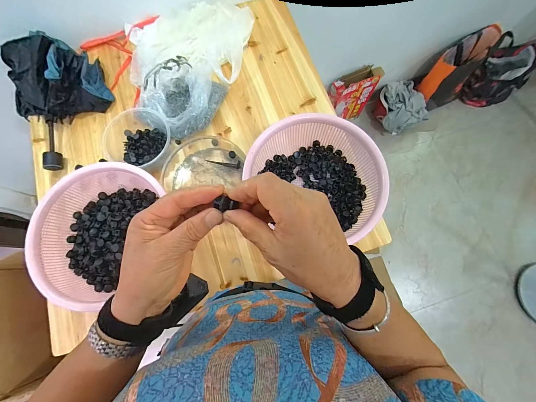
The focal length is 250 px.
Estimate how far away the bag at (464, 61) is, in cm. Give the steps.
Edge pixels: (497, 24), (428, 109)
True span: about 55.1 cm
Span in pixels = sqrt((497 - 428)^2 + (109 - 24)^2) = 109 px
Depth = focal length * true span / span in pixels = 250 * 55.1 / 109 = 126.4 cm
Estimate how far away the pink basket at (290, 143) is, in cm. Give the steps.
Edge pixels: (259, 135), (384, 212)
True span: about 31.8 cm
Span in pixels = sqrt((384 - 259)^2 + (212 - 135)^2) = 147 px
Depth = focal length * true span / span in pixels = 250 * 31.8 / 147 = 54.1 cm
